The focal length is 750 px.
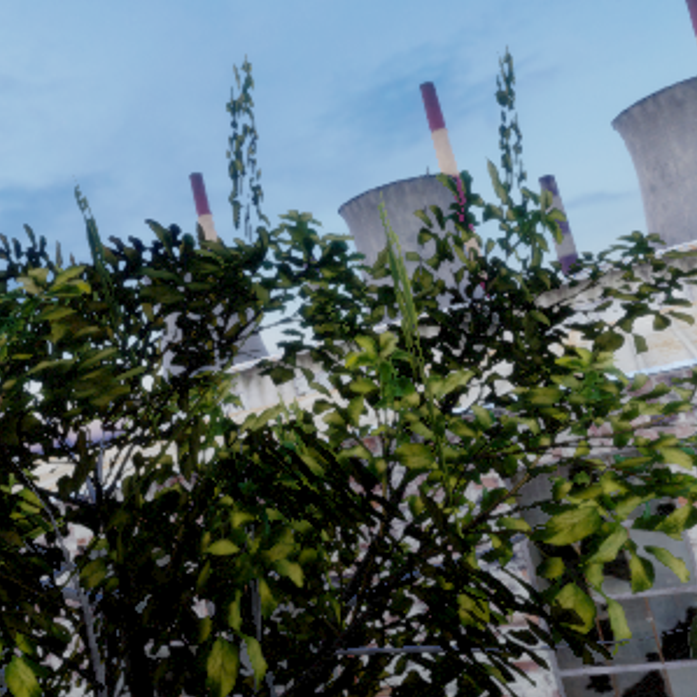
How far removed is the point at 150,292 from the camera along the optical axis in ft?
13.3

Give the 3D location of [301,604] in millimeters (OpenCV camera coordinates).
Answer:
(-412, 2119, 6201)

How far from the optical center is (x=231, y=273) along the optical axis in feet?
13.0

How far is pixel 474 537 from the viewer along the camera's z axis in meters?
3.67

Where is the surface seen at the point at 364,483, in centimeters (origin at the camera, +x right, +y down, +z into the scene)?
(4, 40, 225)

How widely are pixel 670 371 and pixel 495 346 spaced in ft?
16.3

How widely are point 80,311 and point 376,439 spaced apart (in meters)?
4.77

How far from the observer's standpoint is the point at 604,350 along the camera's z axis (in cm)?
379

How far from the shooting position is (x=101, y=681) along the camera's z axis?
3.28 metres

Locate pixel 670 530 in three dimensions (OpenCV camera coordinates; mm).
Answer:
(901, 514, 2188)

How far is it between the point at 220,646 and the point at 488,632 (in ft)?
3.81

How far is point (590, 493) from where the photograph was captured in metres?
2.47

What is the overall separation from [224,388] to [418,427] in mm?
1016

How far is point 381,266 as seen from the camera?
404 cm

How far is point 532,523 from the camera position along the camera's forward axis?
17.5m

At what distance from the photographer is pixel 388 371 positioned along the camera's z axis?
11.8 ft
